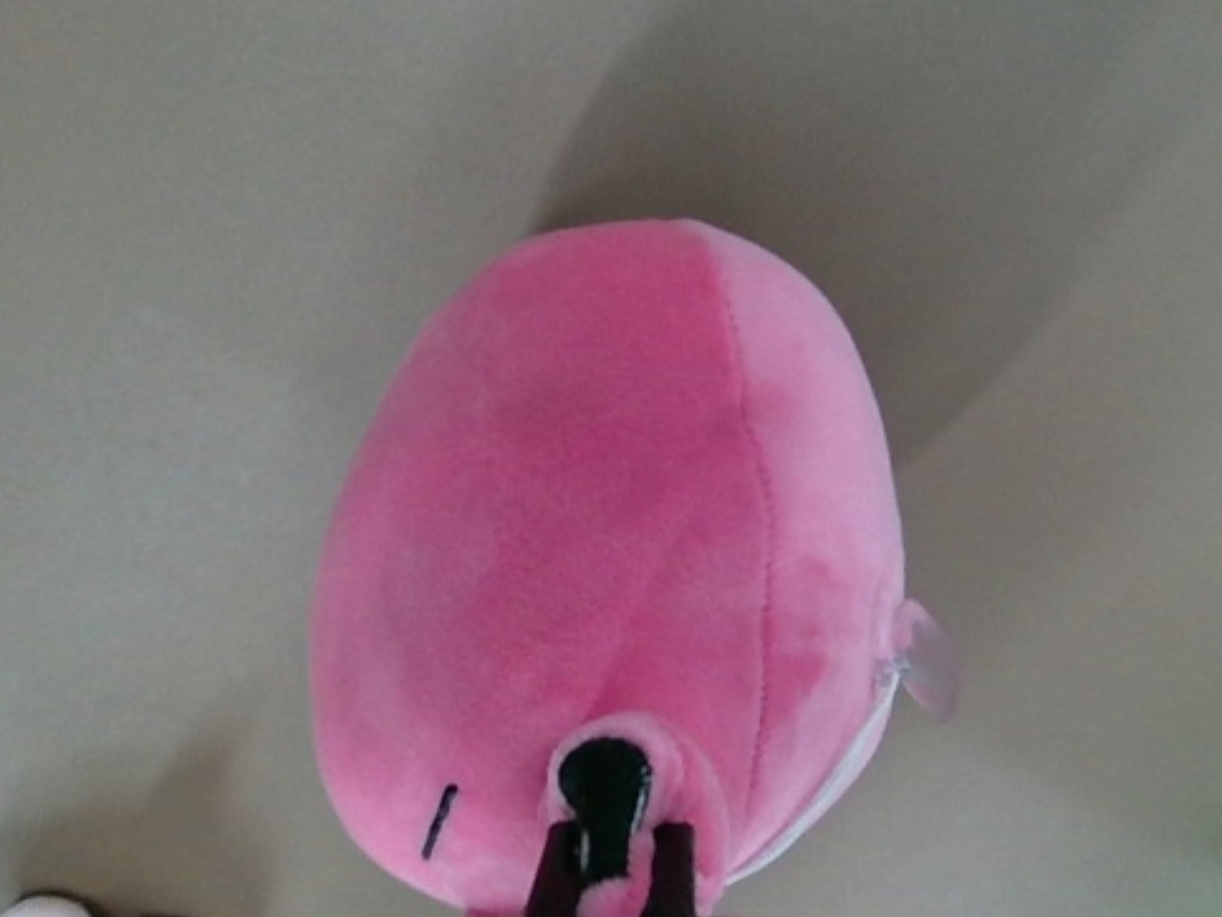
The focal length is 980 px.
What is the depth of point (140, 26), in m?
0.261
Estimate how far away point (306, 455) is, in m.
0.334
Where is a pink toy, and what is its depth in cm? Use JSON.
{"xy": [614, 526], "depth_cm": 17.5}
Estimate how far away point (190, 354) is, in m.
0.312
